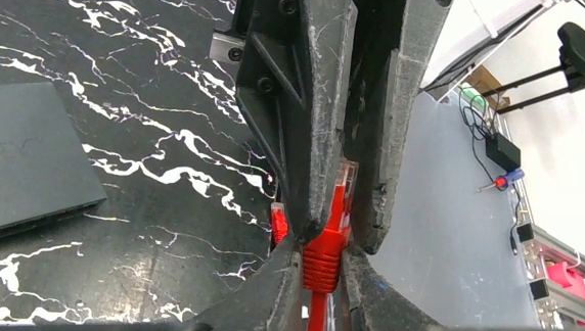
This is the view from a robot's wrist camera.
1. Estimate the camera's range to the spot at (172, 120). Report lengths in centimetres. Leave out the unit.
42.7
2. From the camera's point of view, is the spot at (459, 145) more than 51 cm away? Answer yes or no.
Yes
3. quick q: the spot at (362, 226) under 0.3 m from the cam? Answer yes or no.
Yes
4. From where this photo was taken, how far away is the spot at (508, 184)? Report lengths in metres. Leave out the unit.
0.803
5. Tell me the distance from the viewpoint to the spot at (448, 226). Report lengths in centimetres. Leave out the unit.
63.3
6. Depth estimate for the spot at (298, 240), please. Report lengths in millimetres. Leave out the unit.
119
